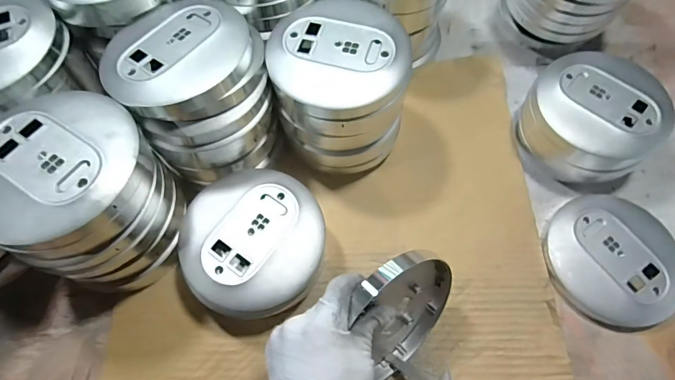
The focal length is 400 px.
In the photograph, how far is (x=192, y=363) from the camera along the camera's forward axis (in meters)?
0.387

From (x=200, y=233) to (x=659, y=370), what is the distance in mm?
457

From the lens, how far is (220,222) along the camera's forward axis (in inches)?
14.59

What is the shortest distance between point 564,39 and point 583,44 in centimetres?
5.2

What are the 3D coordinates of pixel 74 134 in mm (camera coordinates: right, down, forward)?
(-208, -44, 308)

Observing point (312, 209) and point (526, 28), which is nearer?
point (312, 209)

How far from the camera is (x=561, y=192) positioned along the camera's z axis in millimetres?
466

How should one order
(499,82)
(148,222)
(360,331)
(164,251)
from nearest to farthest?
(360,331)
(148,222)
(164,251)
(499,82)

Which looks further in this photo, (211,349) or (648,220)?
(648,220)

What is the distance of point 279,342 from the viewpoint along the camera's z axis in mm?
289

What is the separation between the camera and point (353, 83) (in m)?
0.358

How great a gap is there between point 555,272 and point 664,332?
0.113 metres

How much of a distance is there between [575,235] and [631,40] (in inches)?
12.97

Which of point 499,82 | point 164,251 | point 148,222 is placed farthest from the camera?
point 499,82

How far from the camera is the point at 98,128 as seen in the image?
309mm

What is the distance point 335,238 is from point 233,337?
0.465 ft

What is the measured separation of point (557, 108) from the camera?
16.56 inches

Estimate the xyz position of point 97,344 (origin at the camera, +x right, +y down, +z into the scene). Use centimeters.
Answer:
(-23.9, 15.4, 39.2)

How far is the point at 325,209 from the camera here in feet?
1.454

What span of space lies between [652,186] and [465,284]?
0.854 feet

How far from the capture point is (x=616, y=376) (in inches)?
15.49

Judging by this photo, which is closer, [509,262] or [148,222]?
[148,222]

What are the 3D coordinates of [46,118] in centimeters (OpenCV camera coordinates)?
(-23.5, -5.7, 31.3)
